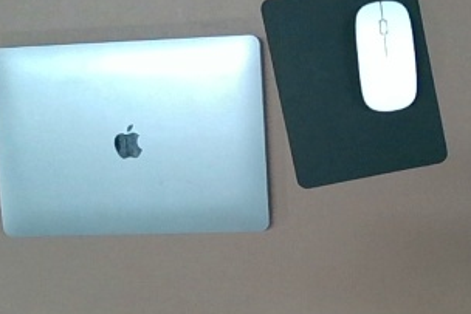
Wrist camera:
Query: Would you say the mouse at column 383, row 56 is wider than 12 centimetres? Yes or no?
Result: No
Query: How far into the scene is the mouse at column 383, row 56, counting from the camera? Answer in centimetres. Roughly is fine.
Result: 61 centimetres
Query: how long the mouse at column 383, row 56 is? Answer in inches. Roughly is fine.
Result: 4 inches
